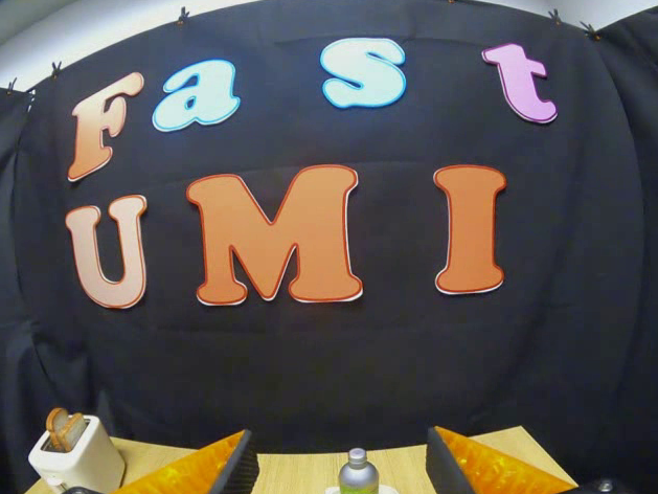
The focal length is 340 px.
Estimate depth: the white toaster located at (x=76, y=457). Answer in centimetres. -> 35.0
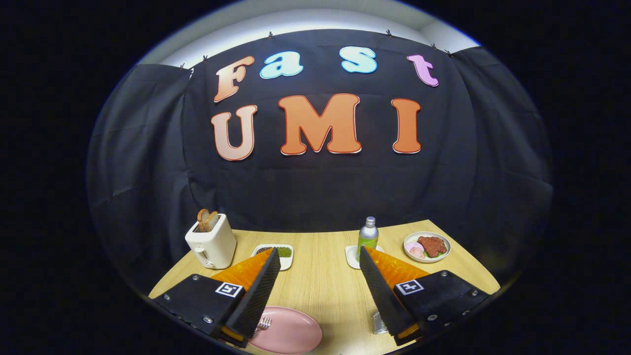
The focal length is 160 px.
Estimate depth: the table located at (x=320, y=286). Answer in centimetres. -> 38.4
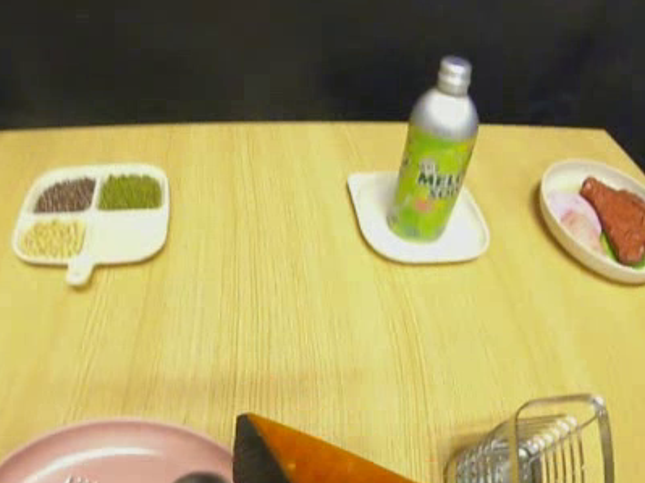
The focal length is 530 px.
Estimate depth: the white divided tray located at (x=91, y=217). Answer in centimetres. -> 50.5
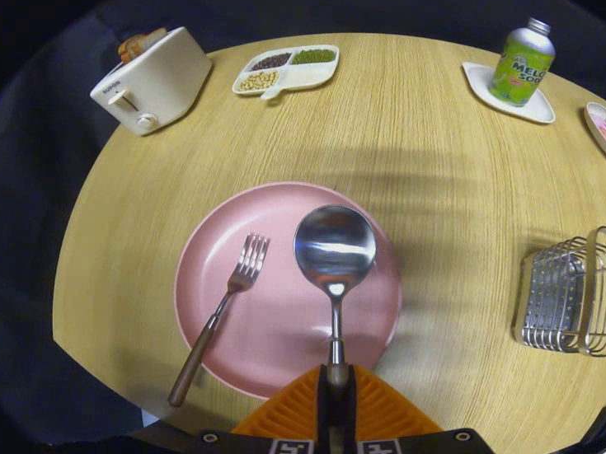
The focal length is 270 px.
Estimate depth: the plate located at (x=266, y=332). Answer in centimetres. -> 23.0
